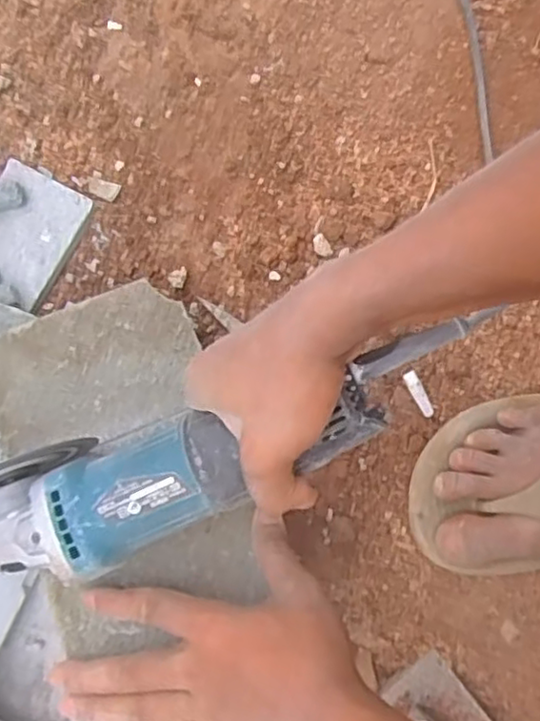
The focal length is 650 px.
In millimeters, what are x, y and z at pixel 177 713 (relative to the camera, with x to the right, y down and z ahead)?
(-53, 206, 409)

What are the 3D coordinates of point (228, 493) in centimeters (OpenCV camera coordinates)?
(-2.2, 7.2, 36.6)

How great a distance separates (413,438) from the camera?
50.6cm

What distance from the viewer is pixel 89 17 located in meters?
0.57

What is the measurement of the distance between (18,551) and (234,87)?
1.261 ft

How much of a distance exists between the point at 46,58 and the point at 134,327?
0.895ft

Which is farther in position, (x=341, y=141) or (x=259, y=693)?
(x=341, y=141)

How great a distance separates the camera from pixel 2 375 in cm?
47.9

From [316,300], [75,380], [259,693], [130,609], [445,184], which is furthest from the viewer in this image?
[445,184]

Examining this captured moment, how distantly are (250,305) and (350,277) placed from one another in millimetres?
250

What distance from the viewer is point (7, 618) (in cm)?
49.9

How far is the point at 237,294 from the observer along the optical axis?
1.767 ft

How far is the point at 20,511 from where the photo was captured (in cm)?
39.2

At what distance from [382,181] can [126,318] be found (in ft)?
0.76

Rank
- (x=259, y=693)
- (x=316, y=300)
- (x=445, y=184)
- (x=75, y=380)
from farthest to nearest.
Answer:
(x=445, y=184)
(x=75, y=380)
(x=259, y=693)
(x=316, y=300)

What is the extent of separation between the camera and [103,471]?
0.38m

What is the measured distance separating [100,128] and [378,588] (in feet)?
1.42

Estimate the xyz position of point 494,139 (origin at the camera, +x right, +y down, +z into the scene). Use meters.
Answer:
(0.190, -0.186, 0.525)

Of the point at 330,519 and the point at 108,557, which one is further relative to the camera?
the point at 330,519

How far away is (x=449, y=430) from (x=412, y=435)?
0.04 m

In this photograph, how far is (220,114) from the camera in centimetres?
53.8

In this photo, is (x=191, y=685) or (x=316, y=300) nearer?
(x=316, y=300)

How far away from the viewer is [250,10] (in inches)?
21.04
